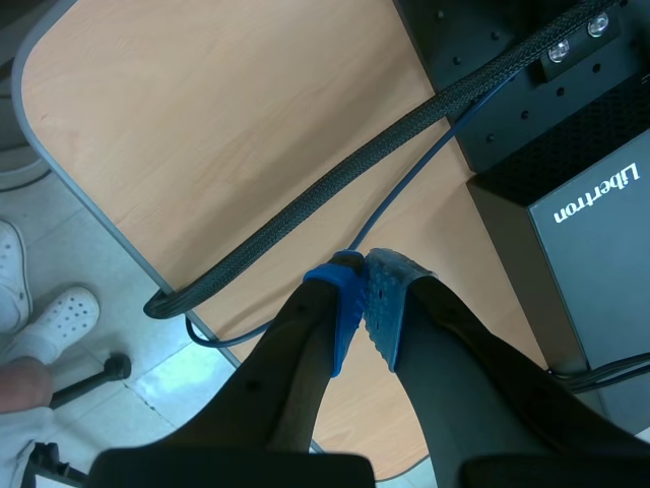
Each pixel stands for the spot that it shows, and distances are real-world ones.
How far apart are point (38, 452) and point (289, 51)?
2.773ft

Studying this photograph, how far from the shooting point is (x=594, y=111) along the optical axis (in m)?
0.278

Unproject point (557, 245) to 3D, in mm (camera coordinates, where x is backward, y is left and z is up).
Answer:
(-249, -143, 4)

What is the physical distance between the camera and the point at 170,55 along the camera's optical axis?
0.239m

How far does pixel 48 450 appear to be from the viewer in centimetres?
75.0

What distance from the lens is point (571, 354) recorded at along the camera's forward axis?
31.3 centimetres

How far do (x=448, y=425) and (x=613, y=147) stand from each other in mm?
230

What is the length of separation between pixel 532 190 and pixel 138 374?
1066mm

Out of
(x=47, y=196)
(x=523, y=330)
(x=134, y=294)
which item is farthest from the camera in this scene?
(x=134, y=294)

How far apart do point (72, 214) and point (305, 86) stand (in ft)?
2.758

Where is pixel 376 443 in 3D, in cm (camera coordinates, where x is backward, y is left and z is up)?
(-38.1, -4.6, -18.4)

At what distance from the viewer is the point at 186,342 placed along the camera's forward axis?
1.026 m

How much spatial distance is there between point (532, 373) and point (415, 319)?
1.25 inches

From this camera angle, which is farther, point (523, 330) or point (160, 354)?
point (160, 354)

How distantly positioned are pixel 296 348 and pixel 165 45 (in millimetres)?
231

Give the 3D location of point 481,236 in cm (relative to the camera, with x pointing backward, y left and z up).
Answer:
(-32.2, -12.4, 1.3)

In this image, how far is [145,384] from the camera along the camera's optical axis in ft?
3.436

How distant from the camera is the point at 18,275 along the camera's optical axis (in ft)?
2.894

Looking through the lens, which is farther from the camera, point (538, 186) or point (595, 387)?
point (595, 387)

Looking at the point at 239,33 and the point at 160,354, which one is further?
the point at 160,354

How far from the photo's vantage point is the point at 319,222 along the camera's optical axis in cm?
29.1

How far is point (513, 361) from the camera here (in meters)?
0.074

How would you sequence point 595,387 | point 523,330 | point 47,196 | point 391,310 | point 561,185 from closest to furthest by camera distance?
point 391,310
point 561,185
point 595,387
point 523,330
point 47,196
